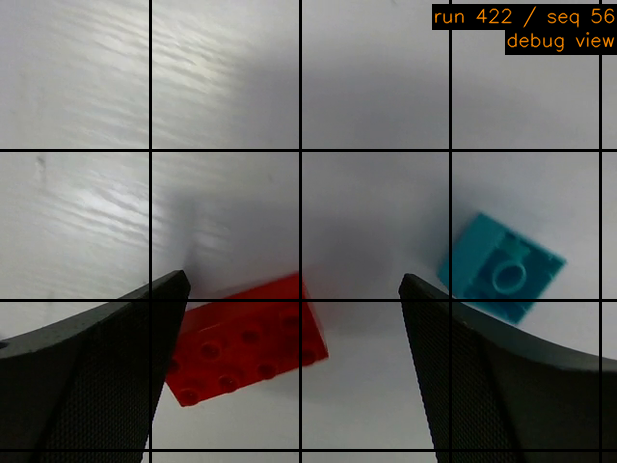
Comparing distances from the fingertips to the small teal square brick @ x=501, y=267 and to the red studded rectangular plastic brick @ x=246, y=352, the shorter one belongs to the red studded rectangular plastic brick.
